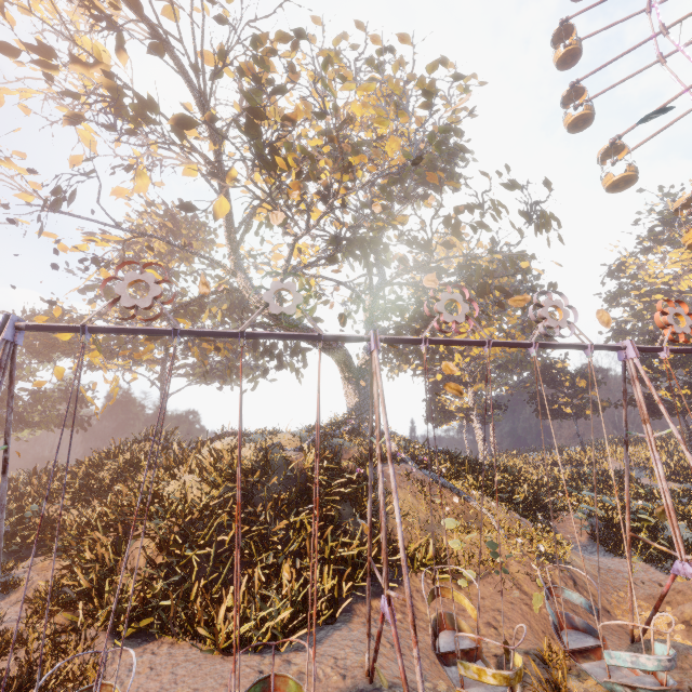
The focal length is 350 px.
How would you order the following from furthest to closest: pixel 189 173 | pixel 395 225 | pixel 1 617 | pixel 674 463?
pixel 674 463 → pixel 395 225 → pixel 189 173 → pixel 1 617

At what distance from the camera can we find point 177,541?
33.0ft

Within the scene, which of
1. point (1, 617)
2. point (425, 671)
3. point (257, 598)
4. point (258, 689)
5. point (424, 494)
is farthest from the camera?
point (424, 494)

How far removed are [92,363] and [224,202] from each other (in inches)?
1174

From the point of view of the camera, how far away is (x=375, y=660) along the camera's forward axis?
19.7ft

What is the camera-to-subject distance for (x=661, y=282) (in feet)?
178

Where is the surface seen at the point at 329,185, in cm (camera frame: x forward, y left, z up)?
(1806, 87, 838)

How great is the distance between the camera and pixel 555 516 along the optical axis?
17125 millimetres

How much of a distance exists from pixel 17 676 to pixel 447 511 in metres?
11.9

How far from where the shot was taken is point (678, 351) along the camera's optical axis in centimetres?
815

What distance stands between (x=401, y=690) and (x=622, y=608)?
7.63 m

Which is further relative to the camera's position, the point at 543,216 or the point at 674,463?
the point at 674,463

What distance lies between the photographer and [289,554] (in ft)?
32.1

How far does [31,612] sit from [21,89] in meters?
18.6

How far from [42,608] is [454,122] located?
34.1m

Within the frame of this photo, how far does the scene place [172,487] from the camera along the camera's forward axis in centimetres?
1245

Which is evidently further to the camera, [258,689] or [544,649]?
[544,649]

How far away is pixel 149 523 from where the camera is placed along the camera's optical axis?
1022cm

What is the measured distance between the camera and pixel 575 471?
33.1 metres

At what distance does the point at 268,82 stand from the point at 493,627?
1911cm

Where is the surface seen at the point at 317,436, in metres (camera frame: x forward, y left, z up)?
(5.90, 0.49, -1.54)

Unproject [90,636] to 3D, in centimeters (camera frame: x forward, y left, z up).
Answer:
(771, 570, -647)

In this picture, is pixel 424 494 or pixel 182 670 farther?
pixel 424 494
